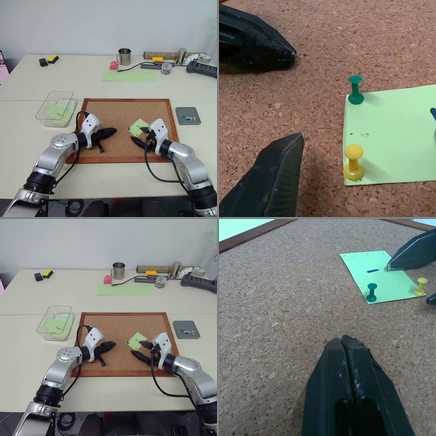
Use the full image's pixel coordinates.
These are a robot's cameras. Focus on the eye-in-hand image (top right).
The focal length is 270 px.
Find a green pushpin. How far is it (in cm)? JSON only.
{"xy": [355, 89], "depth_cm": 12.7}
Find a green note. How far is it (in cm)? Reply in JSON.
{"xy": [406, 132], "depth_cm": 11.5}
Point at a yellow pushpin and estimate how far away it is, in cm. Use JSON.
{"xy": [355, 162], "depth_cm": 10.0}
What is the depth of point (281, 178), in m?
0.078
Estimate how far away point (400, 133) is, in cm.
11.5
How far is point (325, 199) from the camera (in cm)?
9.9
